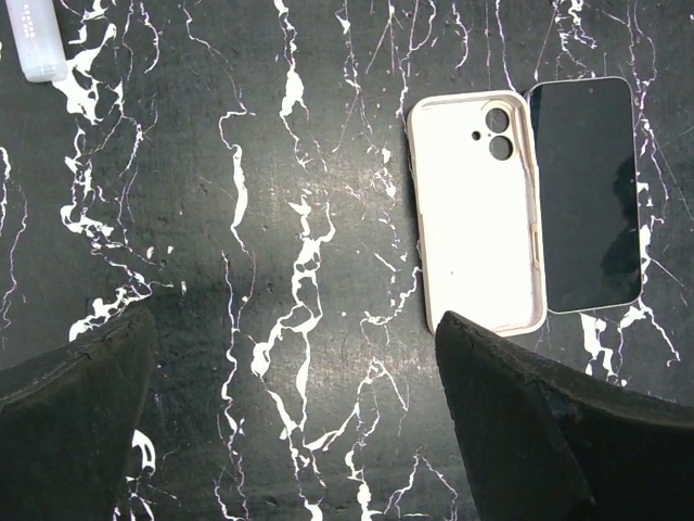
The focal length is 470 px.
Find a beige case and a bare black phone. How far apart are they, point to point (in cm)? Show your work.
Beige case: at (477, 198), depth: about 29.3 cm
Bare black phone: at (582, 125), depth: about 29.8 cm
Offset in the image plane: about 8.5 cm
Depth offset = 29.8 - 29.3 = 0.5 cm
Distance = sqrt(offset in the image plane^2 + depth offset^2) = sqrt(8.5^2 + 0.5^2) = 8.5 cm
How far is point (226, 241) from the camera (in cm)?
28.1
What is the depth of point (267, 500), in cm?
29.0
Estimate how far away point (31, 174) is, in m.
0.268
